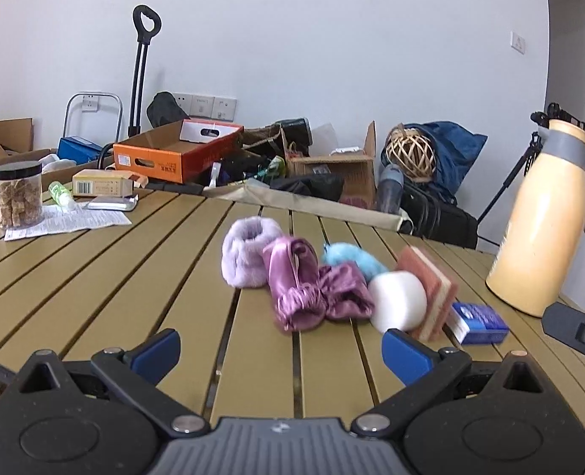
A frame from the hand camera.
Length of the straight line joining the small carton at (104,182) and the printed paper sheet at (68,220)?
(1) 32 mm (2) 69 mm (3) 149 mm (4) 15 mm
(3)
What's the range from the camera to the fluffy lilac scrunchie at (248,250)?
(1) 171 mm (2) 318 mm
(2)
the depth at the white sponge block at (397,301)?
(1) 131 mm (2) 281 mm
(2)
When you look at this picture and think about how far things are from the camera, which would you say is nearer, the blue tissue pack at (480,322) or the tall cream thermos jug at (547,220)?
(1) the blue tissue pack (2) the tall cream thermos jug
(1)
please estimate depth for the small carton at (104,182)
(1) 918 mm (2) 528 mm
(2)
